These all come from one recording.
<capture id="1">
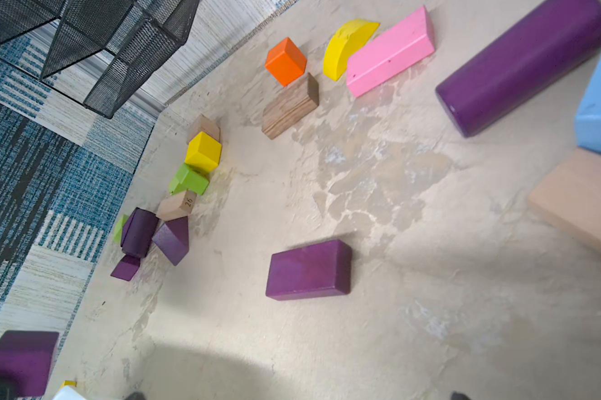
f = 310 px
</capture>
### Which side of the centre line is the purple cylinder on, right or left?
right

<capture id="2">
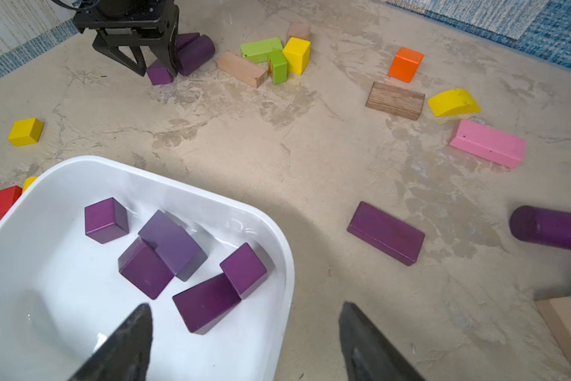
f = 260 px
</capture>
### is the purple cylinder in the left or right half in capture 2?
left

